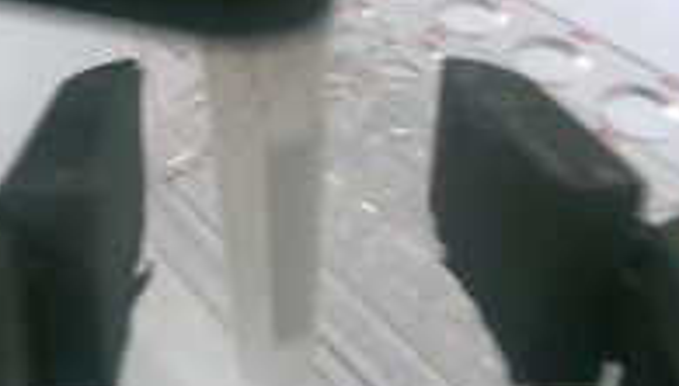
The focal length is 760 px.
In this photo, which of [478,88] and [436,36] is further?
[436,36]

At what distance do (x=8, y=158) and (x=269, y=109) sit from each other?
20.0 cm

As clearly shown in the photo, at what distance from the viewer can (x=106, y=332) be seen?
94 millimetres

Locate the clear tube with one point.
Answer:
(269, 210)

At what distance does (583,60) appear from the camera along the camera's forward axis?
18.6cm

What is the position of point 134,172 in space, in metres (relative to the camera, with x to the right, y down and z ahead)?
(-0.031, -0.003, 0.112)

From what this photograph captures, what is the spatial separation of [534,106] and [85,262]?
68 mm

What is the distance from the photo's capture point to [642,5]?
0.311 metres

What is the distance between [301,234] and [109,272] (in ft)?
0.082

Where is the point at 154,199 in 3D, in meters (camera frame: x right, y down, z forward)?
(-0.060, 0.002, 0.243)

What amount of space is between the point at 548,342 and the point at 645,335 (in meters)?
0.014

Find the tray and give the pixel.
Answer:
(614, 130)

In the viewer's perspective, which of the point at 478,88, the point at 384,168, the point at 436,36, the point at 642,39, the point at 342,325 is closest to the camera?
the point at 478,88

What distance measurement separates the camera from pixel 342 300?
0.221 m

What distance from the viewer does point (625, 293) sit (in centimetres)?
9.9

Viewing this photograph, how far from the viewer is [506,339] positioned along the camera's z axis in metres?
0.112

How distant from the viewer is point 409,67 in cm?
18.5

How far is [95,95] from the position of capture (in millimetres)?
112

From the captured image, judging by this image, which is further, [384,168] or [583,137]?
[384,168]
